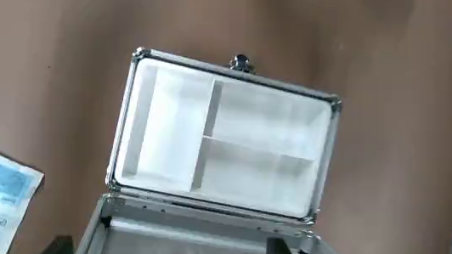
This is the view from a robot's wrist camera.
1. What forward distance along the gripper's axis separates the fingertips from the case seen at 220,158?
10.1 in
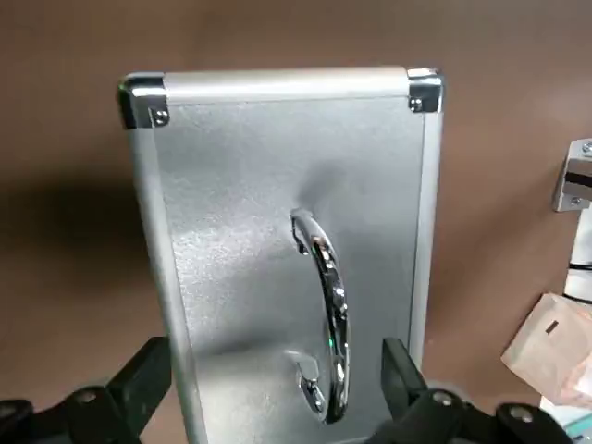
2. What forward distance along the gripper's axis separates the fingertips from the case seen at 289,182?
1.2 in
